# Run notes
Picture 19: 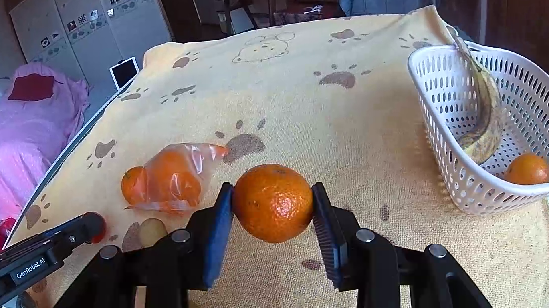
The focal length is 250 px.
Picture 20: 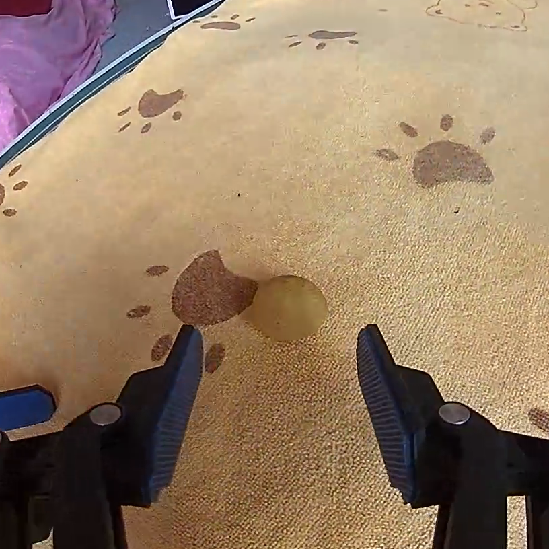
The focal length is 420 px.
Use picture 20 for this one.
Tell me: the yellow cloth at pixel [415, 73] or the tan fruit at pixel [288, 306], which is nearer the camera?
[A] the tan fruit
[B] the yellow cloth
A
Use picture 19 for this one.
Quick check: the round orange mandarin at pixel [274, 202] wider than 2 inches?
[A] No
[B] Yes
A
